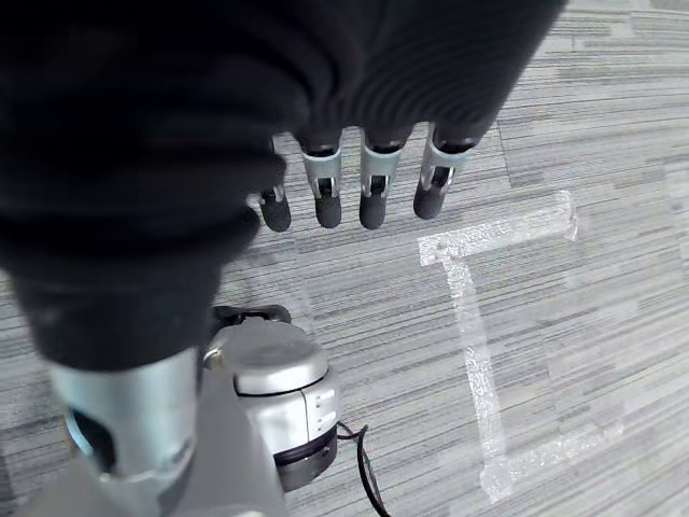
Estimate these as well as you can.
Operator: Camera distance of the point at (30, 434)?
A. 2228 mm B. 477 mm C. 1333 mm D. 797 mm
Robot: B. 477 mm
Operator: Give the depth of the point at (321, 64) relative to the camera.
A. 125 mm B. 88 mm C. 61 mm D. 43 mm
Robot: C. 61 mm
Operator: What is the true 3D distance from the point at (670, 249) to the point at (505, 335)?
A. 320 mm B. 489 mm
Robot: B. 489 mm
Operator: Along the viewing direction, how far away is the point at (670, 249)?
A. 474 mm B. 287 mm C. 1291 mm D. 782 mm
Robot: D. 782 mm
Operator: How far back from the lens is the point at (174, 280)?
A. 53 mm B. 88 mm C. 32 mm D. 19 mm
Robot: B. 88 mm
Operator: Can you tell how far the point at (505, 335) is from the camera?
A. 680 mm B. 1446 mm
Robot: A. 680 mm
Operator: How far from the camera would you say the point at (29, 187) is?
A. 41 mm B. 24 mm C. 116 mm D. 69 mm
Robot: D. 69 mm
